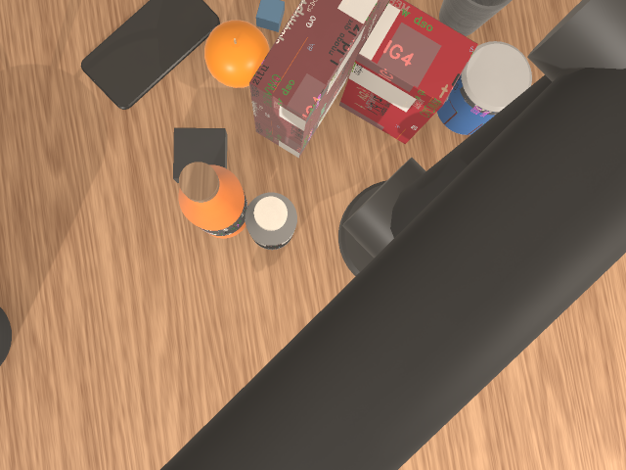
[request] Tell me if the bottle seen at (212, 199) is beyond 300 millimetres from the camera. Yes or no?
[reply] Yes
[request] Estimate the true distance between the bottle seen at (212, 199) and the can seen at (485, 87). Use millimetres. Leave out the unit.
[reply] 310
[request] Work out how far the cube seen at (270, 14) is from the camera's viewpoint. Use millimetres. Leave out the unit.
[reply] 700
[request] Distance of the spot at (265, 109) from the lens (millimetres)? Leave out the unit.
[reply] 590
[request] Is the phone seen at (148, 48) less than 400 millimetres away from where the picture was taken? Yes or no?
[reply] No
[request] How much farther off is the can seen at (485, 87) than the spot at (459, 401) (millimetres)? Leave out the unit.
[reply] 369
